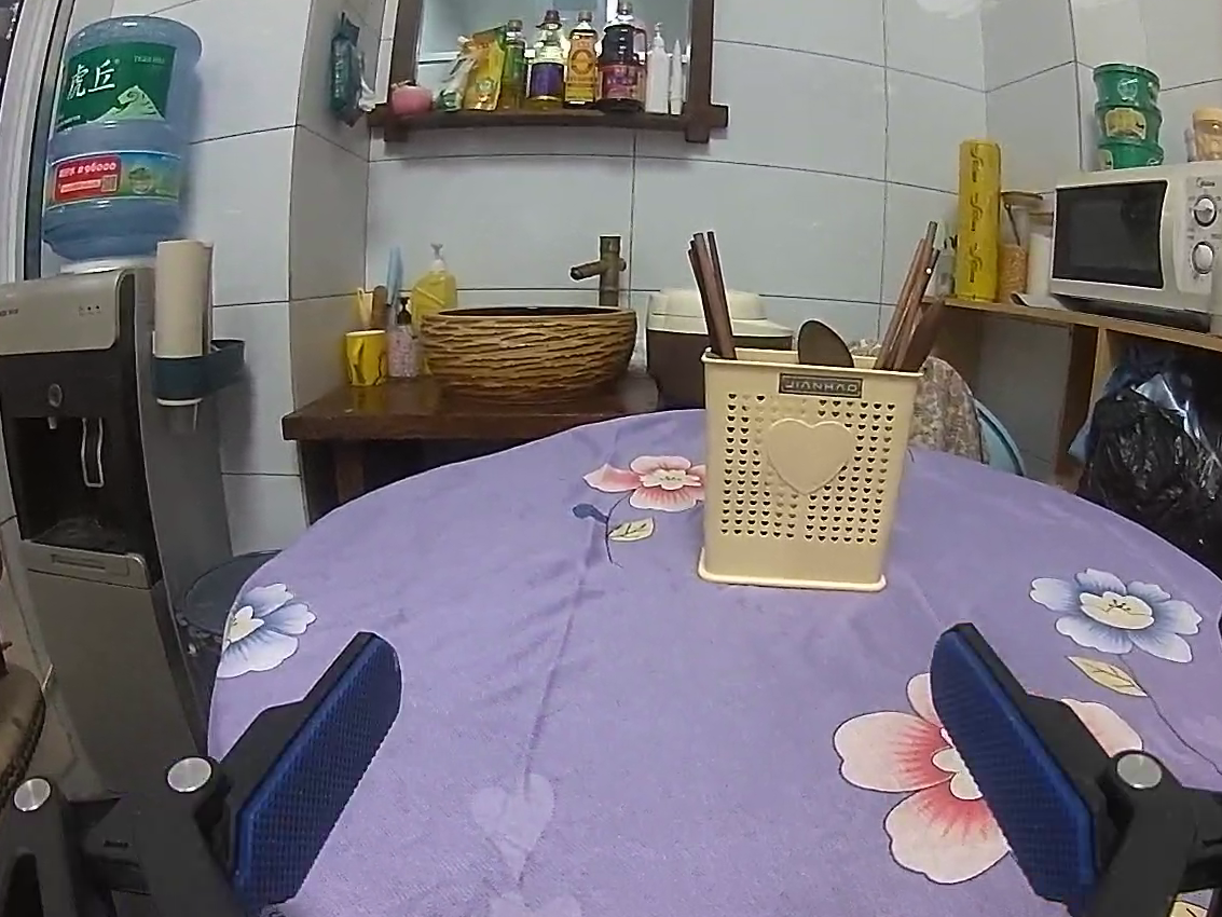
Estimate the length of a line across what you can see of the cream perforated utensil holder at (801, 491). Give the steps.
True size ~ 13.0 cm
Edge pixels: (707, 464), (901, 475)
Size in pixels = sqrt((901 - 707)**2 + (475 - 464)**2) = 194 px
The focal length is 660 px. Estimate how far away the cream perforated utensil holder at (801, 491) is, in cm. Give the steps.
Depth = focal length * true size / size in pixels = 660 * 13.0 / 194 = 44.2 cm
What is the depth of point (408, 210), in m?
1.307
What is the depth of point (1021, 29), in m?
1.188
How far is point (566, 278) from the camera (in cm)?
139.5
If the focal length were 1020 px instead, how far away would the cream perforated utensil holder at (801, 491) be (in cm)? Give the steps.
Depth = focal length * true size / size in pixels = 1020 * 13.0 / 194 = 68.4 cm
